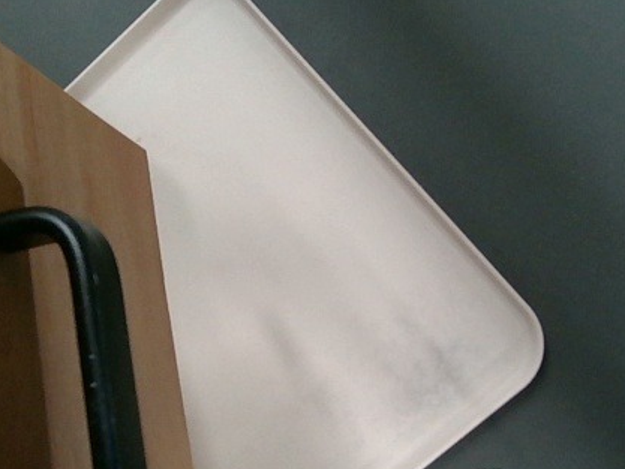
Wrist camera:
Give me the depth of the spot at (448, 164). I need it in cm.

38.9 centimeters

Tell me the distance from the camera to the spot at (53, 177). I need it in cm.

19.2 centimeters

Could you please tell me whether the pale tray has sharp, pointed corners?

No, its visible corner is rounded.

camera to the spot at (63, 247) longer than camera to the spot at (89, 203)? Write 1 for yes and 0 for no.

0

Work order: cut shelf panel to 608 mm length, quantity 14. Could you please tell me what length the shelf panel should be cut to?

608 mm

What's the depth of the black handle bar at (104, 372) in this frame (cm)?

12.5 centimeters

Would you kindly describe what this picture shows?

A pale, shallow tray with a raised rim lies on a dark surface, with a wood-coloured object and a curved black bar at the left edge.

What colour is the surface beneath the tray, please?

The surface is a dark grey.

